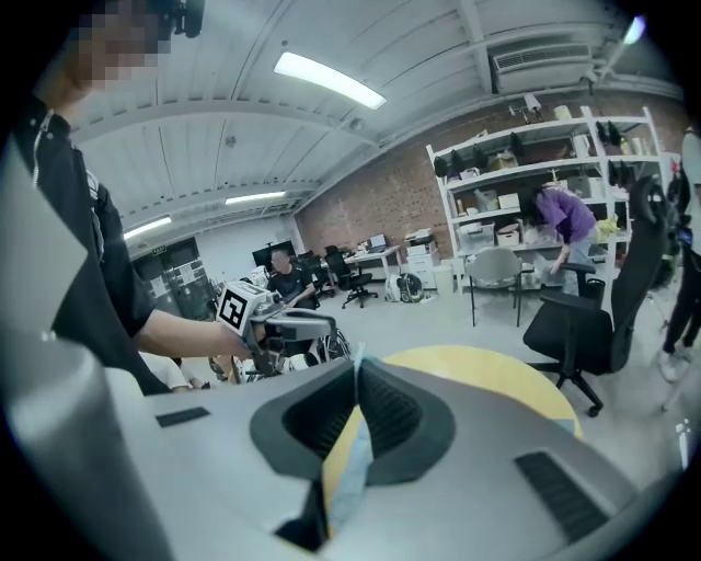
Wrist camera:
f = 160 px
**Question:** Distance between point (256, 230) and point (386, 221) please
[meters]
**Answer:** 3.642 m

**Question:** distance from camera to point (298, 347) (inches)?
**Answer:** 11.2 in

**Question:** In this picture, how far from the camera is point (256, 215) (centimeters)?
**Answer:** 405.1 cm

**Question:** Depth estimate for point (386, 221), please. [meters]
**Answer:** 3.154 m

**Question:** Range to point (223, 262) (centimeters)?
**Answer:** 362.5 cm

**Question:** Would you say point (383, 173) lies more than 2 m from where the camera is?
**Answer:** Yep

